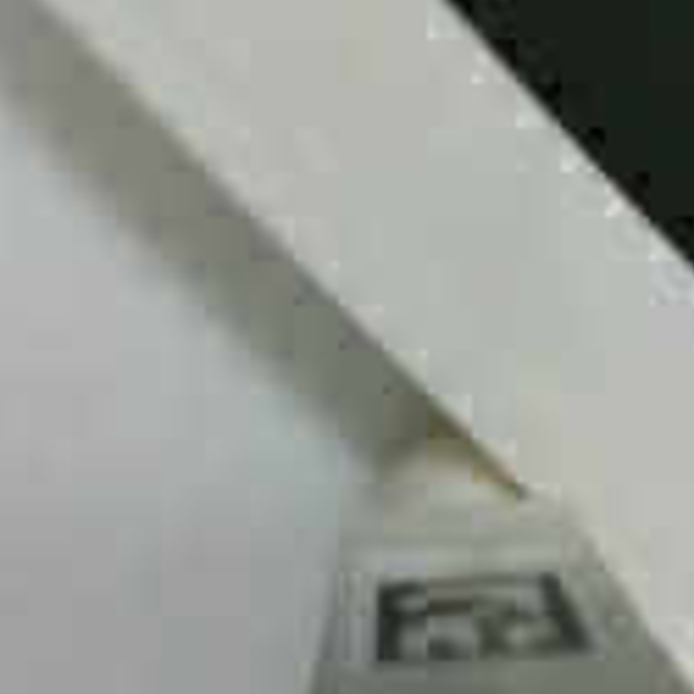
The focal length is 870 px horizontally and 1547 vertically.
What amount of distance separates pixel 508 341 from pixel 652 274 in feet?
0.067

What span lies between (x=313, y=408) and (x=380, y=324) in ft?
0.099

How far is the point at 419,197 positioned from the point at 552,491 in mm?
30

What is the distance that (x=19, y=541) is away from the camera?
155 millimetres

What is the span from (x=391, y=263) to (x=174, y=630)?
0.059 metres

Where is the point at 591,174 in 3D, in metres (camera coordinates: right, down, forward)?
(0.033, -0.013, 0.117)

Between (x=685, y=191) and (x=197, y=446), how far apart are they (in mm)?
85

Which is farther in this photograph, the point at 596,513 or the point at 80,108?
the point at 80,108

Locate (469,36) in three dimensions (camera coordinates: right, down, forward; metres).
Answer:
(0.016, -0.023, 0.117)

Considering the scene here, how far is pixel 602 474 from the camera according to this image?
12.0cm

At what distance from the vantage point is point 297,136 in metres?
0.120

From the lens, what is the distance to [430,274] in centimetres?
12.0

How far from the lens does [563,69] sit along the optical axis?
14.2 cm

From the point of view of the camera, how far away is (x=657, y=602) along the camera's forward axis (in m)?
0.121

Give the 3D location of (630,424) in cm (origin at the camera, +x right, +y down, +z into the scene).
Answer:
(3.9, 0.6, 11.9)

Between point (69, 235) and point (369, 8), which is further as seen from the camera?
point (69, 235)

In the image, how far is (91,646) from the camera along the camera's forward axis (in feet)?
0.508

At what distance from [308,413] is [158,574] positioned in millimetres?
30

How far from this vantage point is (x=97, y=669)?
0.155 meters

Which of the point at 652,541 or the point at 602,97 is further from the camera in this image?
the point at 602,97

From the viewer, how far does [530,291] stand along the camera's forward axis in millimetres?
119
